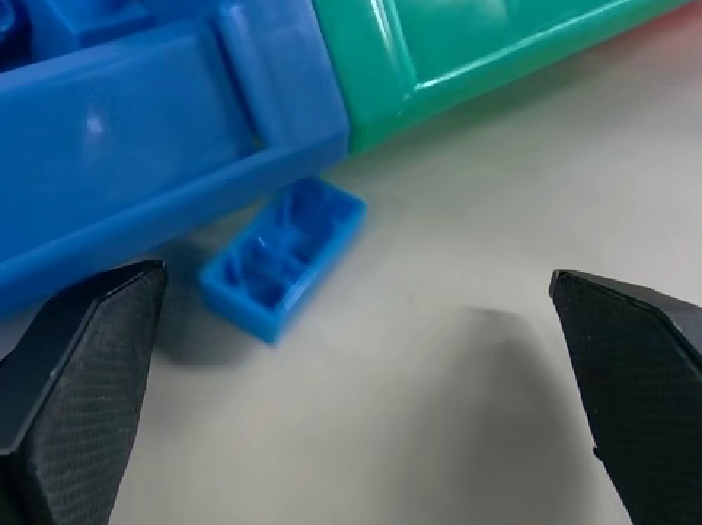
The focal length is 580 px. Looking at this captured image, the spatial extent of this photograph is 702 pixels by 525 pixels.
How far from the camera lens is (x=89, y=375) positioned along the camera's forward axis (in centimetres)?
6.7

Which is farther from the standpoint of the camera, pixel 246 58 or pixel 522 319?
pixel 522 319

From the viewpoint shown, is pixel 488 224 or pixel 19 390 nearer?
pixel 19 390

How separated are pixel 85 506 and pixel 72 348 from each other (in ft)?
0.061

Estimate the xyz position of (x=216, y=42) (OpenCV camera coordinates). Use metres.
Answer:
(-0.017, -0.029, 0.073)

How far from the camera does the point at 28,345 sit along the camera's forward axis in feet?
0.212

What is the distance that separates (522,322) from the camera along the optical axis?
111 millimetres

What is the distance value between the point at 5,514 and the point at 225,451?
0.125ft

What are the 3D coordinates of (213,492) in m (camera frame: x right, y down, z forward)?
(-0.021, 0.035, 0.086)

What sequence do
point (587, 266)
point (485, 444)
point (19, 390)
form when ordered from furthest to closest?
point (587, 266) > point (485, 444) > point (19, 390)

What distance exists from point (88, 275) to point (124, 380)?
0.050ft

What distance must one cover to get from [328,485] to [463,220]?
0.063 m

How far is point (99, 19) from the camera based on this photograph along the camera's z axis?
3.52 inches

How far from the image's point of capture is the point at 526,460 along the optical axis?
0.309 ft

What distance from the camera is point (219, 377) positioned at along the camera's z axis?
0.099 m

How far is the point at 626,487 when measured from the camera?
0.080 meters

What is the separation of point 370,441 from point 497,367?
0.027 m

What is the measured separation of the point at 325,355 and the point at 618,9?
0.090m

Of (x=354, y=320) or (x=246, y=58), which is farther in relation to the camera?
(x=354, y=320)

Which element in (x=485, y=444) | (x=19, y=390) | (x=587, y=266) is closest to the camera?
(x=19, y=390)

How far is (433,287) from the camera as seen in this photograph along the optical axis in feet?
0.375

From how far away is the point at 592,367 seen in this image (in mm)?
89

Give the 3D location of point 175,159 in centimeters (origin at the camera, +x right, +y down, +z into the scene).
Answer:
(-2.3, -1.3, 7.3)
